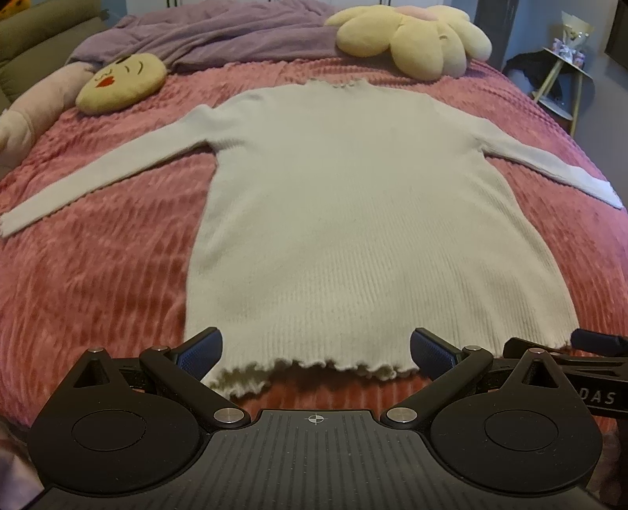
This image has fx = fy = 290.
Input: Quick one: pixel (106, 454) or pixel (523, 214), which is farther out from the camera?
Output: pixel (523, 214)
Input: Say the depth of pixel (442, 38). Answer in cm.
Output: roughly 57.9 cm
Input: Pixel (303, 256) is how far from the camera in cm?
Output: roughly 26.2 cm
